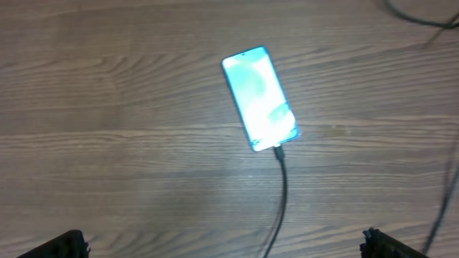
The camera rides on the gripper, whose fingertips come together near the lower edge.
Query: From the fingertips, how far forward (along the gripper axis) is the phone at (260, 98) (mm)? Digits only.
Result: 344
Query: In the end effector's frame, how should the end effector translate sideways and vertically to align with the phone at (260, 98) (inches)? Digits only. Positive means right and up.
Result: (+2.6, -1.6)
